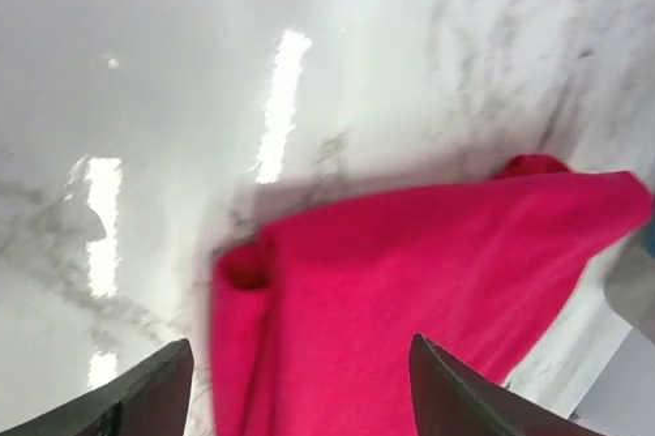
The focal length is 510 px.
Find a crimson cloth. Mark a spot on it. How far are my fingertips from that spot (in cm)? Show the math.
Where the fingertips would meet: at (297, 344), depth: about 14.9 cm
Crimson cloth: at (471, 265), depth: about 23.3 cm
Ahead = object depth - fingertip depth = 23.3 - 14.9 = 8.4 cm
Right of the fingertips: about 7.9 cm
Down from the fingertips: about -2.5 cm
Straight-line distance = sqrt(ahead^2 + right^2 + down^2) = sqrt(8.4^2 + 7.9^2 + (-2.5)^2) = 11.8 cm
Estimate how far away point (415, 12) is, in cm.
17.9
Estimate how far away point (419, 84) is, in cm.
20.0
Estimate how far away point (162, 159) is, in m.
0.153
